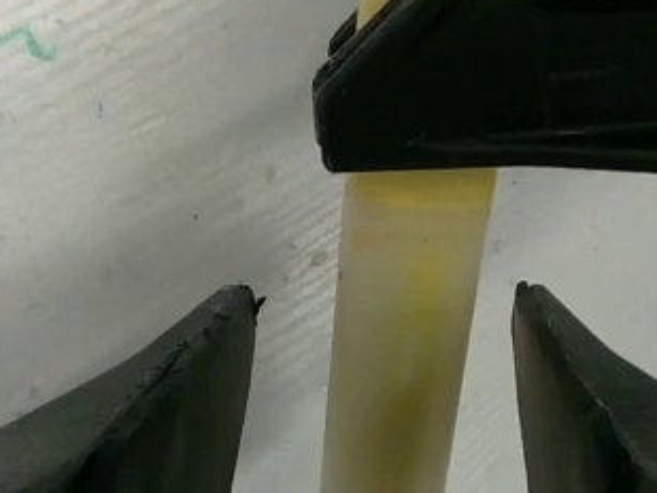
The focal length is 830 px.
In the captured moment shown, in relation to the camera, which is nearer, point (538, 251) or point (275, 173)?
point (275, 173)

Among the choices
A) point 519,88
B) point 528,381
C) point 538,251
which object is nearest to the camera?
point 519,88

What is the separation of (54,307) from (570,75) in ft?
0.44

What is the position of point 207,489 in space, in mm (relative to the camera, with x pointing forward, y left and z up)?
(122, 16, -34)

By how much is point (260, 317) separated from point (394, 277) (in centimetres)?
9.0

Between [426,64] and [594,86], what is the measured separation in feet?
0.07

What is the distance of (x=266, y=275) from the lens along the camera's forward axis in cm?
21.1

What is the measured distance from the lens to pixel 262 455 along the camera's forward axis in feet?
0.70

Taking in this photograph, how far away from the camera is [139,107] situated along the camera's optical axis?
0.20 metres

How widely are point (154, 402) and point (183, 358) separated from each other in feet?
0.05

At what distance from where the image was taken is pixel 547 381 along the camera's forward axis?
10.9 centimetres

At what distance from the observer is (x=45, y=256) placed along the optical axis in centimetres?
19.3

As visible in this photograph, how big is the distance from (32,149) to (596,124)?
0.435ft

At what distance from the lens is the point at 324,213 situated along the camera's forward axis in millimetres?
215

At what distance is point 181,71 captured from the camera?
20.1 cm

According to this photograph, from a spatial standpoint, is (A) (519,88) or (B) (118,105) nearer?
(A) (519,88)

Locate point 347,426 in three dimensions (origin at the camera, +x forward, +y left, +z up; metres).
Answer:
(0.141, -0.004, -0.029)

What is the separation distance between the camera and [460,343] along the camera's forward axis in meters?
0.13

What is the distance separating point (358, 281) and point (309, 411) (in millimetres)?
97

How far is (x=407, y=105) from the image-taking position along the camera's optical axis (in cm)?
10.6

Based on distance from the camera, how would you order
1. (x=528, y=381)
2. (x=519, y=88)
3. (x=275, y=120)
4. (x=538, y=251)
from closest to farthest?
1. (x=519, y=88)
2. (x=528, y=381)
3. (x=275, y=120)
4. (x=538, y=251)

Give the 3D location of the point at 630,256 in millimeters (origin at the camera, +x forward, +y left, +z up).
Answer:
(250, -94, -3)

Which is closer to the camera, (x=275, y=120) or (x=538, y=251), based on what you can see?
(x=275, y=120)
